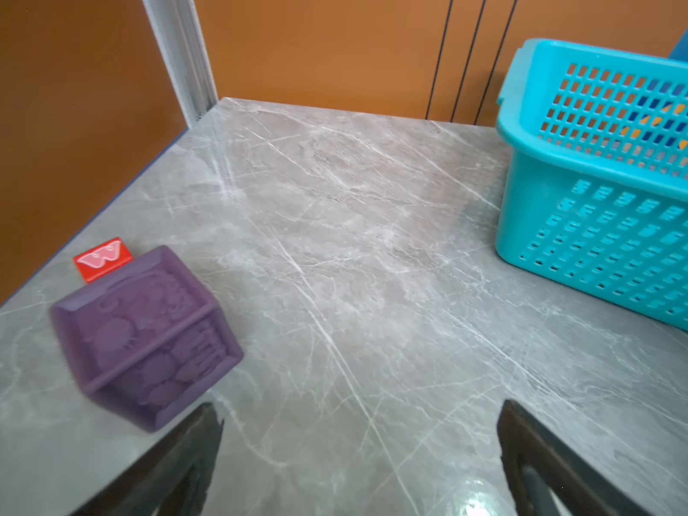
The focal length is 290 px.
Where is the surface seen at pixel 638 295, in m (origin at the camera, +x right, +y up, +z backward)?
(0.203, -0.024, -0.188)

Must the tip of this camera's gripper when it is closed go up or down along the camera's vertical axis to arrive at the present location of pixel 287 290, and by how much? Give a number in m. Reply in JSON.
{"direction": "up", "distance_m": 0.027}

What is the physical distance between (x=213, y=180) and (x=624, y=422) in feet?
1.177

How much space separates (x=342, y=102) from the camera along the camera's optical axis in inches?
16.77

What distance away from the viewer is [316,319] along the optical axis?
0.647ft

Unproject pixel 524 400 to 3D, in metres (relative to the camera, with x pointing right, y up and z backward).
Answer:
(0.106, -0.078, -0.164)

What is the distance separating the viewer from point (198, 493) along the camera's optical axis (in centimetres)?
8.6

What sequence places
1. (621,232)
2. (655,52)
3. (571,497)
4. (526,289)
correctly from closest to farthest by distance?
(571,497) → (621,232) → (526,289) → (655,52)

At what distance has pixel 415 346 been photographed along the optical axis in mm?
185

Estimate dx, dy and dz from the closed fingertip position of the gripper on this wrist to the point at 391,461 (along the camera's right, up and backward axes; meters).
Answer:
(0.019, -0.047, -0.050)

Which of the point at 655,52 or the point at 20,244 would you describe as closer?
the point at 20,244

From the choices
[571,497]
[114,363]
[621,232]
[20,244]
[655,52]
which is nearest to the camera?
[571,497]

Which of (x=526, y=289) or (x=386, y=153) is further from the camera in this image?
(x=386, y=153)

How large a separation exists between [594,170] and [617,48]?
14.03 inches

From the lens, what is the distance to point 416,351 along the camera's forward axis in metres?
0.183

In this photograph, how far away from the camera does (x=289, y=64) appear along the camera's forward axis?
15.83 inches

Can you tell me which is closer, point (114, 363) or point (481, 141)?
point (114, 363)

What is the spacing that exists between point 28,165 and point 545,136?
0.506 metres

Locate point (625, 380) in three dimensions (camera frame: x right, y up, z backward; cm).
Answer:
(17.6, -7.1, -17.1)

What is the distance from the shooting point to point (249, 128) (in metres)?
0.367

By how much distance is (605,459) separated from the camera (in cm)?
14.6

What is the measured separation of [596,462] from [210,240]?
0.283 meters

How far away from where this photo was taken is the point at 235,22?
0.378m

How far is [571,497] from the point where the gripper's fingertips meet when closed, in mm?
56

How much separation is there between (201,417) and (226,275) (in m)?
0.143

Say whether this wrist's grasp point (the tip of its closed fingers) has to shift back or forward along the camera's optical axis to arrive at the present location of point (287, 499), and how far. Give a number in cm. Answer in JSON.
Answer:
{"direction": "forward", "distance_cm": 4.1}

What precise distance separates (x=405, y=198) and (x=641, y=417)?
0.719 feet
